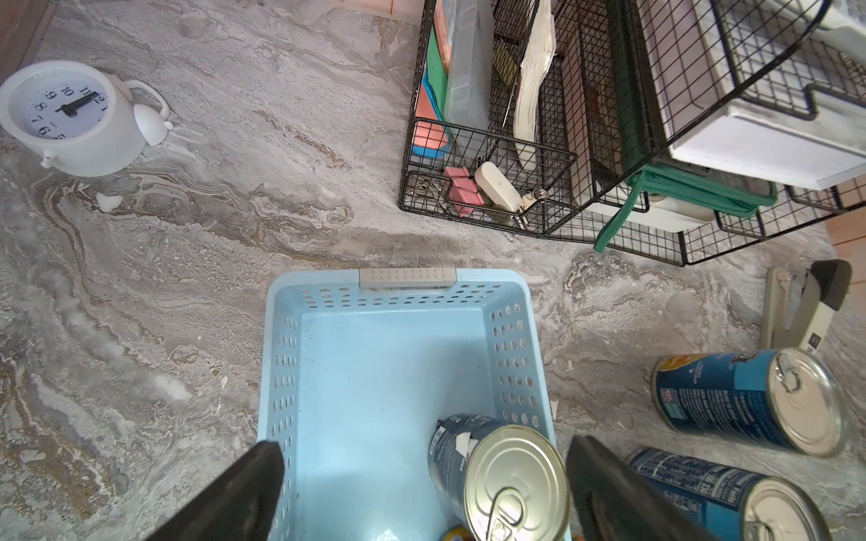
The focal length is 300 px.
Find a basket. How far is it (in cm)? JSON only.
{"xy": [395, 348], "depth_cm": 30.4}
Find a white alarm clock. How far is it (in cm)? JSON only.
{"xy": [67, 109], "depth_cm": 27.0}
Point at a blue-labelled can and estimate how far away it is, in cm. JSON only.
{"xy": [747, 506], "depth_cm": 21.9}
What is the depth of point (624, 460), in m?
0.323
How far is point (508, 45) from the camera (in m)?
0.431
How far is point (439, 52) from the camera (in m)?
0.307
